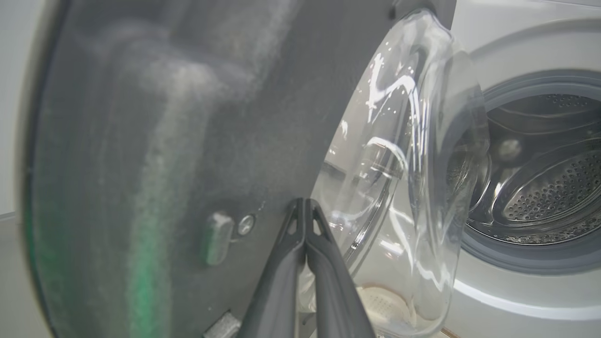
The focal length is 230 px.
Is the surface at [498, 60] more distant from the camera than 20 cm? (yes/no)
Yes.
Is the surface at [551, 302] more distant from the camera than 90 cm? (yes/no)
No.
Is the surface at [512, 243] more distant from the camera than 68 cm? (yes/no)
No.
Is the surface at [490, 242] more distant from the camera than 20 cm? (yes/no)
Yes.
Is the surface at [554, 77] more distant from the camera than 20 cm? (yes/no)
Yes.
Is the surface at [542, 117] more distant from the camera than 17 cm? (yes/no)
Yes.
